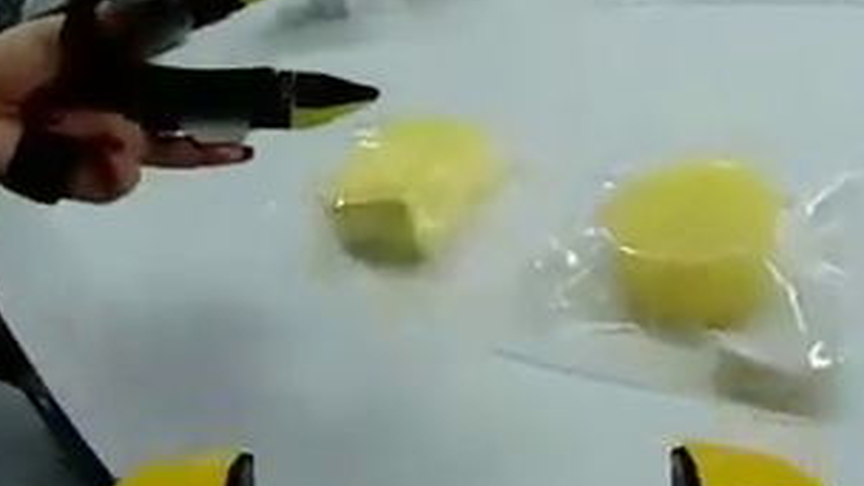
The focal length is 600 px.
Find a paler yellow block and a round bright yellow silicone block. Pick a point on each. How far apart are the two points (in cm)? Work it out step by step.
Paler yellow block: at (416, 177), depth ≈ 33.6 cm
Round bright yellow silicone block: at (689, 225), depth ≈ 23.8 cm
Offset in the image plane ≈ 12.2 cm
Depth offset = 33.6 - 23.8 = 9.8 cm
Total distance = sqrt(offset in the image plane^2 + depth offset^2) = sqrt(12.2^2 + 9.8^2) = 15.6 cm
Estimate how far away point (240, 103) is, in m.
0.28
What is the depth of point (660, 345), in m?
0.24
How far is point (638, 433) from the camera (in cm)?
21.3
